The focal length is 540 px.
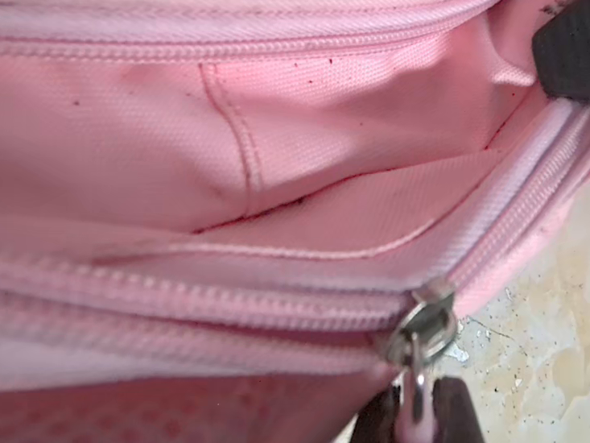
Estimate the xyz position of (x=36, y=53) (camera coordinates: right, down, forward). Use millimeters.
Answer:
(-41, -26, 94)

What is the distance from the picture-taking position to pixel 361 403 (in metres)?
0.10

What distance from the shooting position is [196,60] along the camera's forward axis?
0.341 feet

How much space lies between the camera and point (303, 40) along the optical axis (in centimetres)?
11.0

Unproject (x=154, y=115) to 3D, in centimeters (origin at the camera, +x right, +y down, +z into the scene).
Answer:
(-2.5, -1.9, 10.3)

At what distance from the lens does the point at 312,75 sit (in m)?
0.12

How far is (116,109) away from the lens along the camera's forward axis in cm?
10.1

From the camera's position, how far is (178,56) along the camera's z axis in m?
0.10

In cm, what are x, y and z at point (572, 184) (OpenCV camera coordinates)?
(6.5, -0.7, 11.7)

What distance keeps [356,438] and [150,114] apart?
0.06 meters

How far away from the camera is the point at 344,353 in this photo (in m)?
0.10

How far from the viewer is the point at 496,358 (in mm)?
265

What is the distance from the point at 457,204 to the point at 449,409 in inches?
1.48

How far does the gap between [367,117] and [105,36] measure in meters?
0.06

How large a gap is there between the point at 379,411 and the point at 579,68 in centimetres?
8.2

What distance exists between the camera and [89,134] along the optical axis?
0.10 metres
